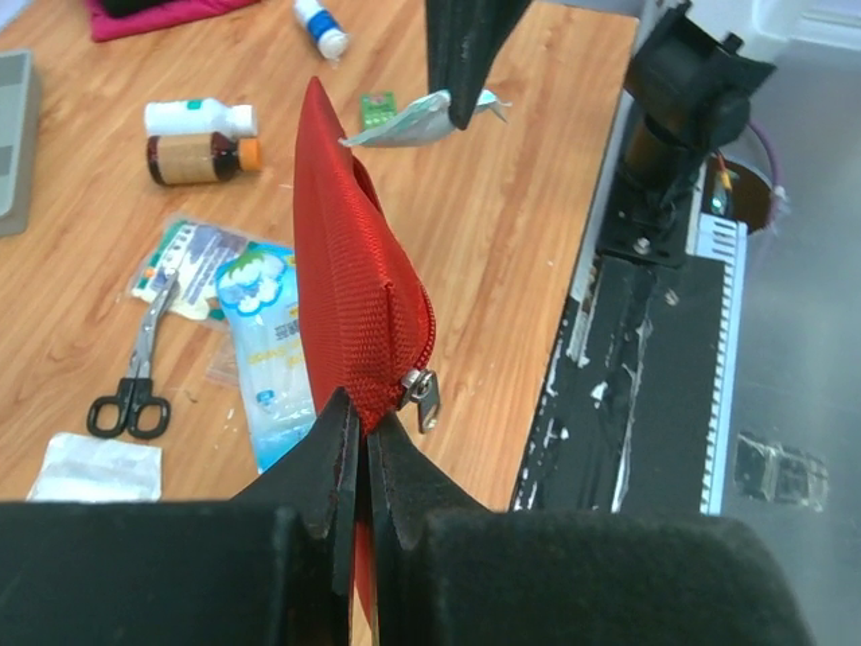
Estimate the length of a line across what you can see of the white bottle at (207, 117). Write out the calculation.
Actual size ≈ 10.4 cm
Edges: (144, 115), (256, 119)
Size in pixels = √((256 - 144)² + (119 - 115)²) = 112 px
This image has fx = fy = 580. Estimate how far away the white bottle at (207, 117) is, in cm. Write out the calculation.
Distance from the camera = focal length · actual size / size in pixels = 580 · 10.4 / 112 = 53.9 cm
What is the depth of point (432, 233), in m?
0.51
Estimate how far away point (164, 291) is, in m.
0.48
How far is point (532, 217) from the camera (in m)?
0.52
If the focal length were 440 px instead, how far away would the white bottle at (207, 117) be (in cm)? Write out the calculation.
Distance from the camera = focal length · actual size / size in pixels = 440 · 10.4 / 112 = 40.9 cm
